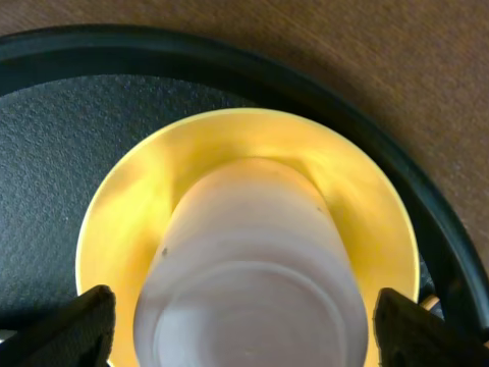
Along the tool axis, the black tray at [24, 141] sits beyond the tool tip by 8.3 cm.
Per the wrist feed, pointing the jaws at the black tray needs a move up.
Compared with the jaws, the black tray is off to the left.
